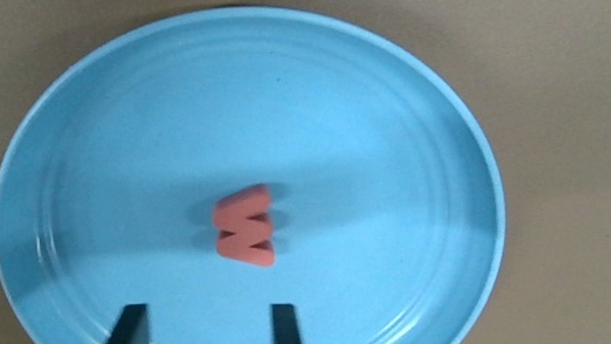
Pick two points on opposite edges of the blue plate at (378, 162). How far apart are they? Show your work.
Actual size ≈ 19.1 cm
Opposite edges: (8, 301), (480, 129)
Size in pixels = √((480 - 8)² + (301 - 129)²) = 502 px
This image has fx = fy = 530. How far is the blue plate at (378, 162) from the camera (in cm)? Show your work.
Distance from the camera = focal length · actual size / size in pixels = 530 · 19.1 / 502 = 20.2 cm
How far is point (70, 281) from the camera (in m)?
0.228
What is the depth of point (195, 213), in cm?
22.1
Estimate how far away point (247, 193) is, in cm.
21.5
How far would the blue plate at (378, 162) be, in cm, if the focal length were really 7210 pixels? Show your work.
Distance from the camera = focal length · actual size / size in pixels = 7210 · 19.1 / 502 = 274.3 cm
